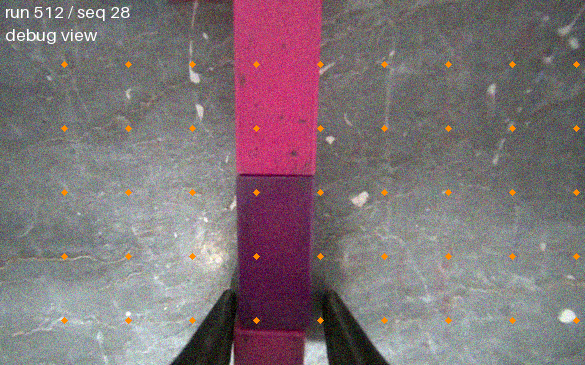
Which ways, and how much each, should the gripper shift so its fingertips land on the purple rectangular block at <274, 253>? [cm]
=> left 0.4, up 3.1 and back 0.4
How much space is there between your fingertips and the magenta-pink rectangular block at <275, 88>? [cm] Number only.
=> 8.4
